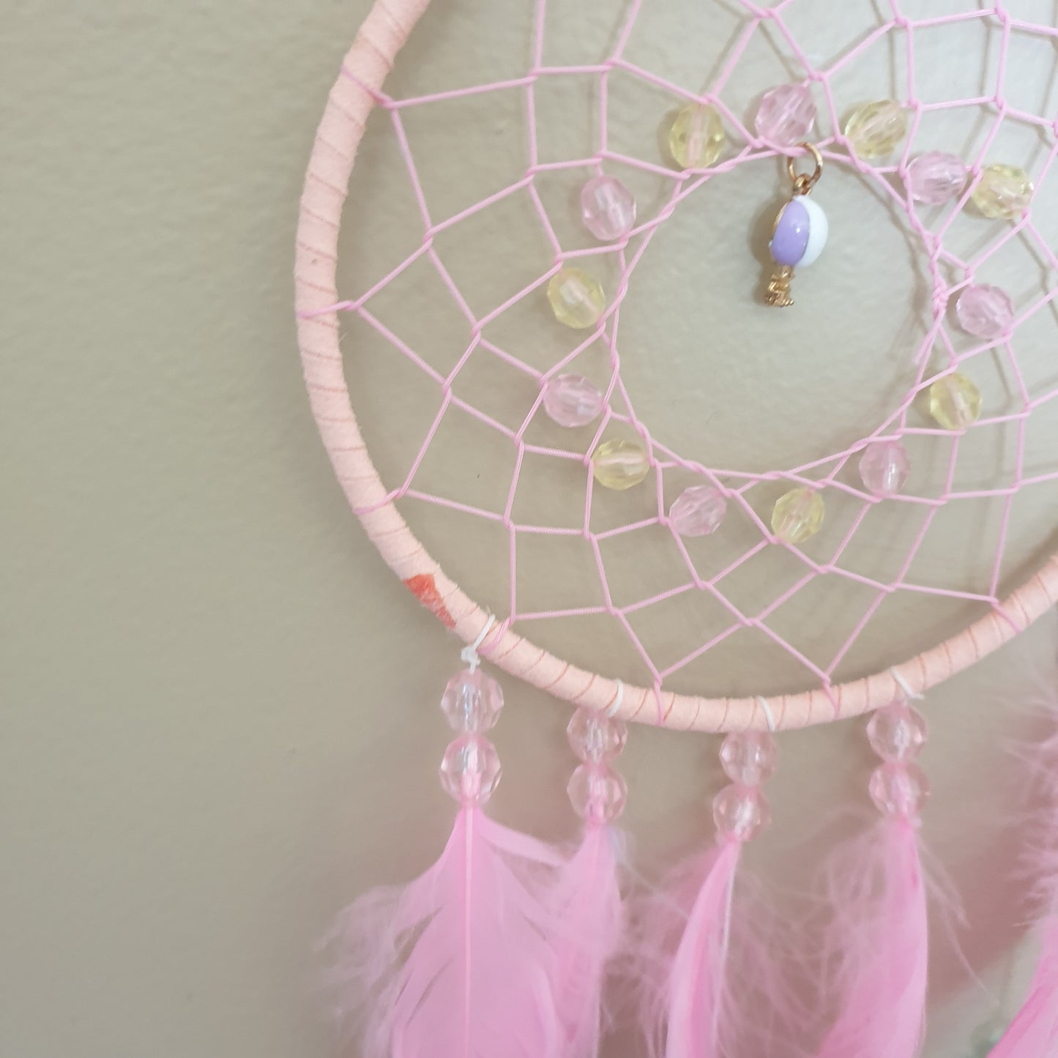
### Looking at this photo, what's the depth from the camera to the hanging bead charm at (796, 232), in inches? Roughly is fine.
Approximately 7 in.

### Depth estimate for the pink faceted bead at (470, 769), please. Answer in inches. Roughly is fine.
7 in from the camera.

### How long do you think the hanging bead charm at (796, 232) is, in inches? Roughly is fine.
Maybe 1 in.

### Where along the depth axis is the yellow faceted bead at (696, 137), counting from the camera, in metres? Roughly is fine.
Roughly 0.17 m from the viewpoint.

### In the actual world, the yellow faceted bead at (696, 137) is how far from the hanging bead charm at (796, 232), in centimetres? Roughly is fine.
Close to 2 cm.

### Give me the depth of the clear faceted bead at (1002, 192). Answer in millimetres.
Estimated at 177 mm.

